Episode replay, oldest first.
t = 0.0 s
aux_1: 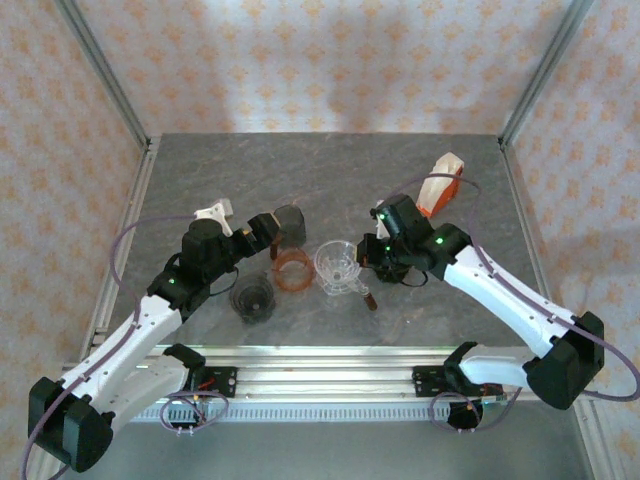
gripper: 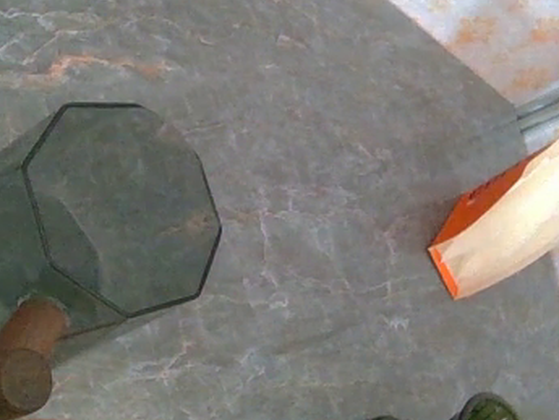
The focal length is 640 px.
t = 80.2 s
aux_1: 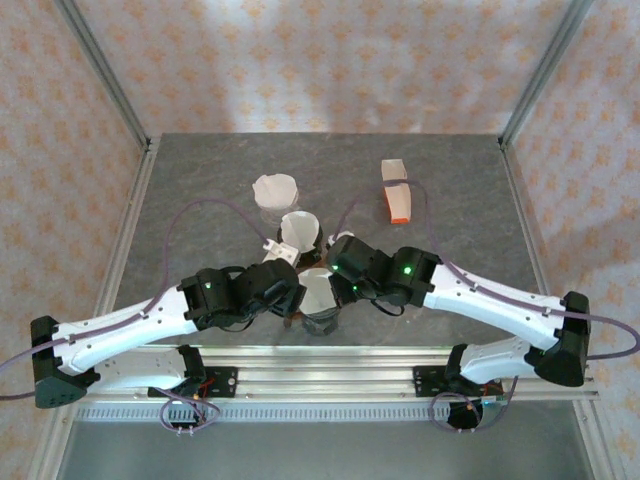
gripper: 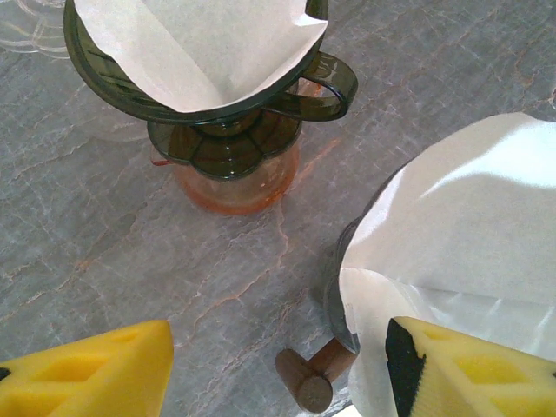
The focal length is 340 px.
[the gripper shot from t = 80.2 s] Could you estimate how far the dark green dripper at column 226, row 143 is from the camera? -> Relative to the camera, the dark green dripper at column 226, row 143 sits at a depth of 19.9 centimeters.
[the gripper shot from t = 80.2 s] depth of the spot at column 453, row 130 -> Relative to the camera, the spot at column 453, row 130 sits at a depth of 30.2 centimeters.
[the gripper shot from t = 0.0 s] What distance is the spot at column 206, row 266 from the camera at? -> The scene depth at the spot at column 206, row 266 is 24.6 centimeters.
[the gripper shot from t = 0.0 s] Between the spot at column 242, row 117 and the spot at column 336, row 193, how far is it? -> The distance of the spot at column 336, row 193 from the spot at column 242, row 117 is about 10.2 centimeters.
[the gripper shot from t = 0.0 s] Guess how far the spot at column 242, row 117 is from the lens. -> Seen from the camera, the spot at column 242, row 117 lies at a depth of 44.5 centimeters.
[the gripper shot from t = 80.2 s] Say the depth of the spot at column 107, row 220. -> The spot at column 107, row 220 has a depth from the camera of 28.2 centimeters.
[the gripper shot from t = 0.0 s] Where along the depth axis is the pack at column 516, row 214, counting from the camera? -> The image puts the pack at column 516, row 214 at a depth of 55.0 centimeters.
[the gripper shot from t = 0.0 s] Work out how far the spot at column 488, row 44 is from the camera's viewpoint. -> The range from the camera to the spot at column 488, row 44 is 78.9 centimeters.
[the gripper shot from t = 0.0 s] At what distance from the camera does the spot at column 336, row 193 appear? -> The spot at column 336, row 193 is at a depth of 49.9 centimeters.
